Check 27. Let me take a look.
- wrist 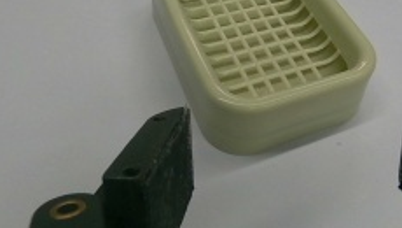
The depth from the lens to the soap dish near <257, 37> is 19.7 cm.
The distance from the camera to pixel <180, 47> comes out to 18.0 cm.
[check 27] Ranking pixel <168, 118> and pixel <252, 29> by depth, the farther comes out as pixel <252, 29>.
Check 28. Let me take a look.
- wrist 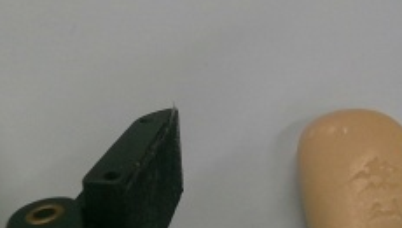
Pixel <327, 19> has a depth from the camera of 22.3 cm.
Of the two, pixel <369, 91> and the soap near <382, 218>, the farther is pixel <369, 91>.
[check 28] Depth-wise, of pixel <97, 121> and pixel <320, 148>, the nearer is pixel <320, 148>.
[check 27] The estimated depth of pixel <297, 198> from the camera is 16.0 cm.
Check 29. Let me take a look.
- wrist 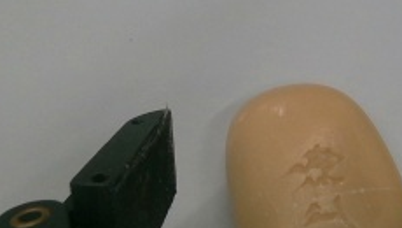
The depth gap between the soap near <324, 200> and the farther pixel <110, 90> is 5.4 cm.
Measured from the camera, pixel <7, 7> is 19.9 cm away.
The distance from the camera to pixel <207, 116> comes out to 15.9 cm.
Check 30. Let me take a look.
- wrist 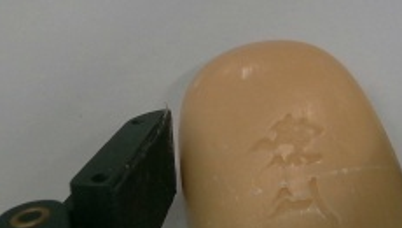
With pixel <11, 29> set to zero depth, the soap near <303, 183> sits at -7.3 cm.
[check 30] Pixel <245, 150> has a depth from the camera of 8.3 cm.
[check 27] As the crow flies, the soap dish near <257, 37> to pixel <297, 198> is 8.6 cm.
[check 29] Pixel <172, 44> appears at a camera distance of 17.9 cm.
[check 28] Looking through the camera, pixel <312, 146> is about 16.0 cm away.
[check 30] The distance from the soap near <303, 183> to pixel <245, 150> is 1.4 cm.
